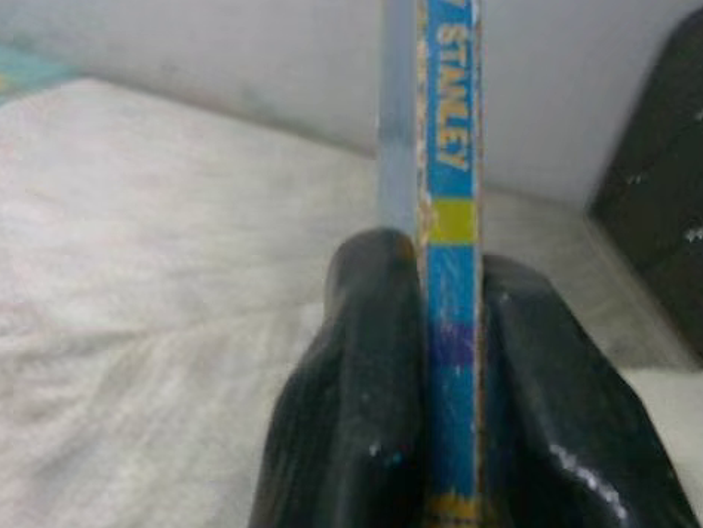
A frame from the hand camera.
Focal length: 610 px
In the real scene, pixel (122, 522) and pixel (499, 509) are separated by 50.3 centimetres, point to point.
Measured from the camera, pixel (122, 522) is 49.8 centimetres away.
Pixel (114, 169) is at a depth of 101.1 centimetres.
